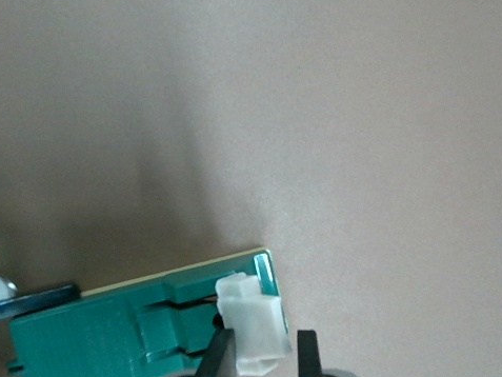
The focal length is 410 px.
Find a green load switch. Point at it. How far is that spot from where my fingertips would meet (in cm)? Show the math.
Where the fingertips would meet: pixel (264, 361), depth ≈ 16.4 cm
Green load switch: pixel (135, 332), depth ≈ 18.1 cm
Forward = object depth - fingertip depth = 18.1 - 16.4 = 1.7 cm
Right of the fingertips ≈ -5.9 cm
Down from the fingertips ≈ -0.7 cm
Straight-line distance = √(forward² + right² + down²) = √(1.7² + (-5.9)² + (-0.7)²) = 6.2 cm
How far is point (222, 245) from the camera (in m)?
0.22
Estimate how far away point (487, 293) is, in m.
0.25
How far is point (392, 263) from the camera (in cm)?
23.9
